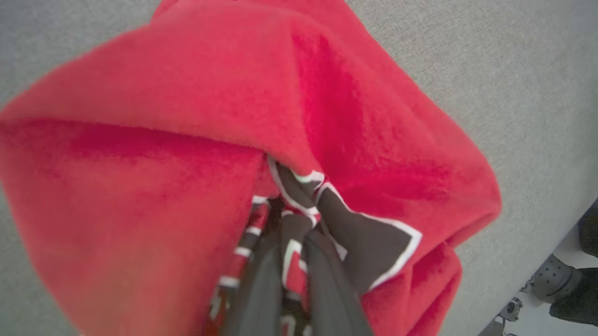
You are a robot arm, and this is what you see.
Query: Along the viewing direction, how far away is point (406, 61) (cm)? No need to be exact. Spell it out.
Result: fifteen centimetres
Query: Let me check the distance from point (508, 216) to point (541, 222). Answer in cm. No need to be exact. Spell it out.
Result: five centimetres
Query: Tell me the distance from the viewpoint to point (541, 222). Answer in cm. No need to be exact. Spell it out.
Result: nineteen centimetres
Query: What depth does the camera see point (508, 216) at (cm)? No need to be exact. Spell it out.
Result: eighteen centimetres
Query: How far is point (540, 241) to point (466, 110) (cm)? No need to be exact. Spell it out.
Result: fifteen centimetres
